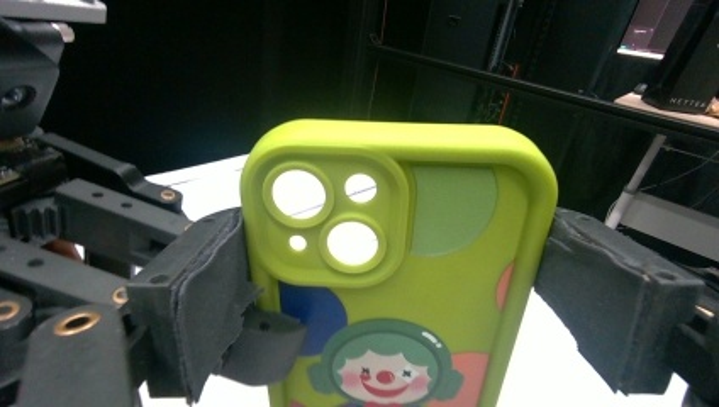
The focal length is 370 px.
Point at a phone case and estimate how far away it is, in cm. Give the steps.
Location: (397, 211)
Edges: (251, 263), (536, 263)
Size in the image = 536 - 251 = 285 px
Physical size ≈ 6.8 cm
Depth = focal length × physical size / size in the image = 370 × 6.8 / 285 = 8.8 cm
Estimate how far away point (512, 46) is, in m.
1.688
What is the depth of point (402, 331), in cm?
9.7
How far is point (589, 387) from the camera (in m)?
0.278
